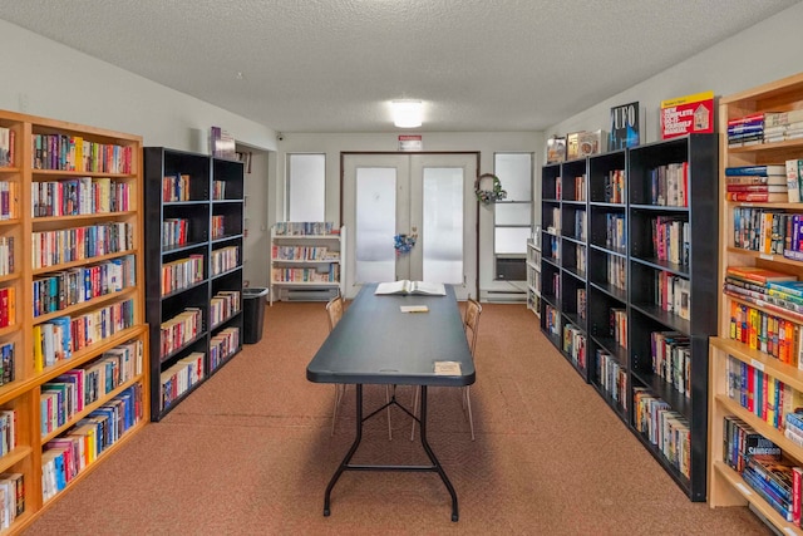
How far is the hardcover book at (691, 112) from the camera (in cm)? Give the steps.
Edges: (659, 115), (715, 115)
Physical size ≈ 34.8 cm
Size in the image = 715 - 659 = 56 px
Focal length ≈ 530 px
Depth = focal length * physical size / size in the image = 530 * 34.8 / 56 = 329.4 cm
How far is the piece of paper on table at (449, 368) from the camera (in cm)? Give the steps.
Edges: (433, 368), (461, 368)
Physical size ≈ 12.9 cm
Size in the image = 461 - 433 = 28 px
Depth = focal length * physical size / size in the image = 530 * 12.9 / 28 = 244.2 cm
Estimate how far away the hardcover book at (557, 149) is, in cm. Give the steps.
Edges: (556, 136), (556, 163)
Physical size ≈ 28.2 cm
Size in the image = 163 - 136 = 27 px
Depth = focal length * physical size / size in the image = 530 * 28.2 / 27 = 553.6 cm
